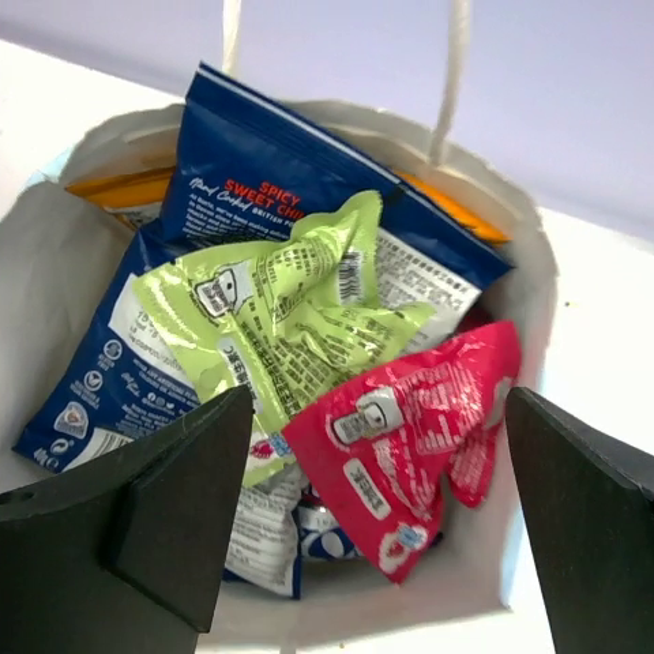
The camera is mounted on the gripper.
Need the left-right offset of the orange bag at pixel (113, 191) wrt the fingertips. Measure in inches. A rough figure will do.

4 inches left.

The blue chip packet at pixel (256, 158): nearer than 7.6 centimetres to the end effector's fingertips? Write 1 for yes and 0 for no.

0

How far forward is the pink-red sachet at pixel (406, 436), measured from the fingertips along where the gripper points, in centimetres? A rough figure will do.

2 centimetres more.

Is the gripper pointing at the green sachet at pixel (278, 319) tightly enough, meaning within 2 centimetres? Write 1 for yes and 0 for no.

0

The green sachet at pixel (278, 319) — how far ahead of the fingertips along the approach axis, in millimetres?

Still 47 millimetres.

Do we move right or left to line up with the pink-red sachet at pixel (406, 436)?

Going by the photo, right.

